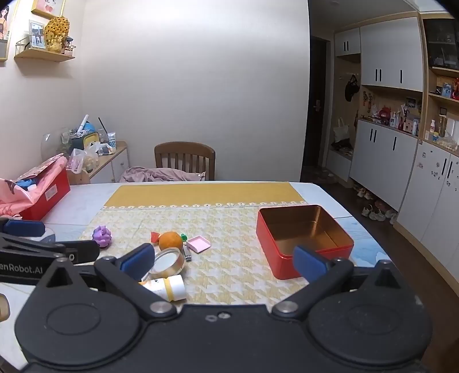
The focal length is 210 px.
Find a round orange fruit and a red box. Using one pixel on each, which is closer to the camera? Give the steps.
Round orange fruit: at (169, 238), depth ~ 43.3 cm
Red box: at (283, 228), depth ~ 54.5 cm
Comparison: 43.3 < 54.5
Answer: round orange fruit
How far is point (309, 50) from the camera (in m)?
1.178
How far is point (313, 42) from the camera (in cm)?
239.9
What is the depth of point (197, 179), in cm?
117.9
